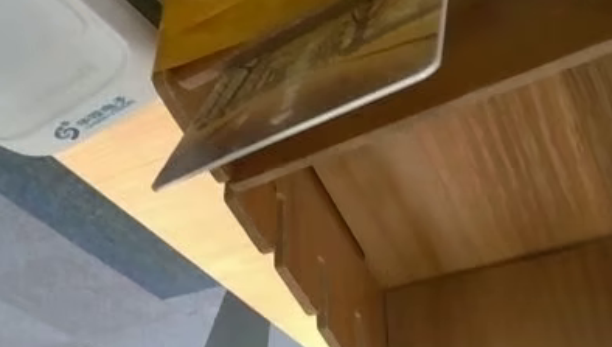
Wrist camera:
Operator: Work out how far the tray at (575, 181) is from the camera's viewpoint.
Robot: I'd say 22 centimetres.
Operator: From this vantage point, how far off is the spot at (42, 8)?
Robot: About 20 centimetres from the camera.
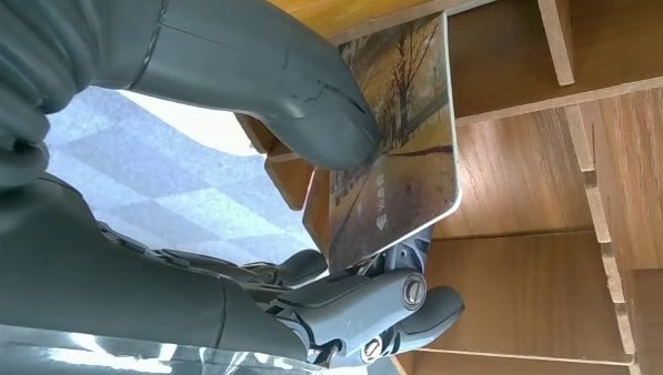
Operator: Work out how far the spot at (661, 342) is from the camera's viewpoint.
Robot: I'd say 21 centimetres.
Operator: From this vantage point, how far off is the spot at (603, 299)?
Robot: About 21 centimetres from the camera.
